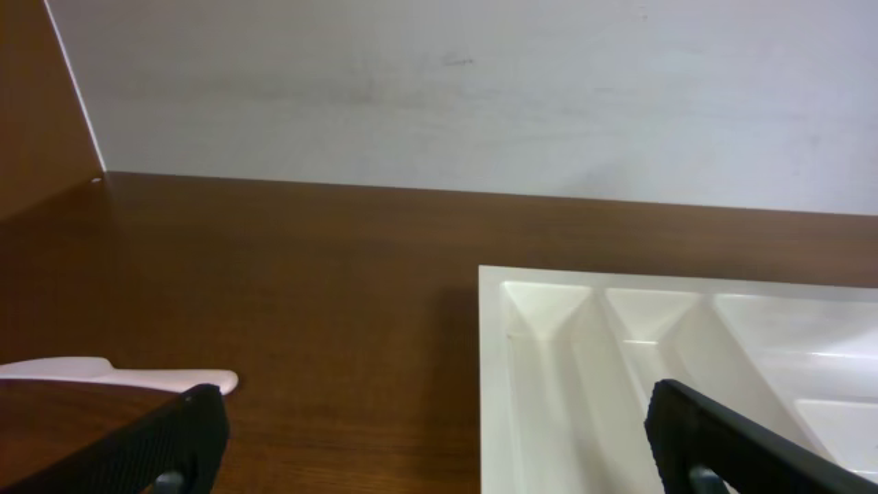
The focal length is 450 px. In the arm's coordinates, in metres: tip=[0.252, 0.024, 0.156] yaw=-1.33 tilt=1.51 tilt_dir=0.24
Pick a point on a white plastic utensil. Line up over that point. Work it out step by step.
White plastic utensil: at (77, 369)
Spot straight below the gripper: below the picture
Gap right in the picture ≈ -0.260 m
Gap up in the picture ≈ 0.166 m
Picture right, in the arm's axes = (cos(yaw), sin(yaw)) = (cos(-1.33), sin(-1.33)) = (0.238, -0.971)
Picture up, in the arm's axes = (-sin(yaw), cos(yaw)) = (0.971, 0.238)
Move = gap right × picture right + gap up × picture up = -0.260 × (0.238, -0.971) + 0.166 × (0.971, 0.238) = (0.099, 0.292) m
Target = tip + move = (0.252, 0.024) + (0.099, 0.292) = (0.351, 0.316) m
Distance to move = √(0.099² + 0.292²) = 0.308 m
Lined up already (within 0.02 m)? 0.308 ≥ 0.02, so no
